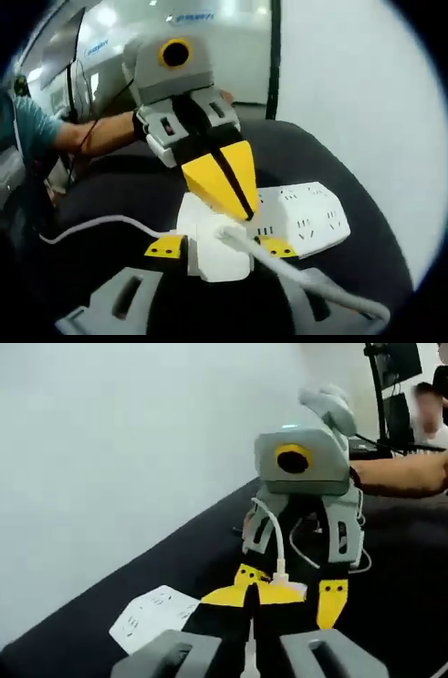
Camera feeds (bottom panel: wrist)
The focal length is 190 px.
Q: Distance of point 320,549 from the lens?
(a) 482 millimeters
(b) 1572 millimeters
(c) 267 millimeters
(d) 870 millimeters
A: c
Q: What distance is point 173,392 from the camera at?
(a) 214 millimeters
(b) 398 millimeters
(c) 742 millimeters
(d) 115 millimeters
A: b
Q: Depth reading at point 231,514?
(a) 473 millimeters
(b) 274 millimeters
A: a
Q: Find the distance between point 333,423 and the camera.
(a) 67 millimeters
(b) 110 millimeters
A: b
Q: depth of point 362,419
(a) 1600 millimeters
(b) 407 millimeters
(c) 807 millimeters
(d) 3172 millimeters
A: a
